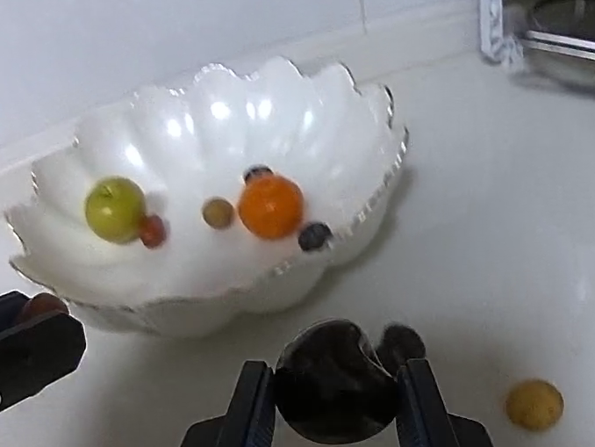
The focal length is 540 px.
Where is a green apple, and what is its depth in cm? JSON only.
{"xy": [114, 210], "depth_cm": 36.3}
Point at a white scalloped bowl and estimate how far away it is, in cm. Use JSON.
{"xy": [187, 143], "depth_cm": 45.4}
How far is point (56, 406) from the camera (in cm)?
29.0
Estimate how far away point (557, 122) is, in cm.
44.5
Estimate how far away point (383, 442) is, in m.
0.25
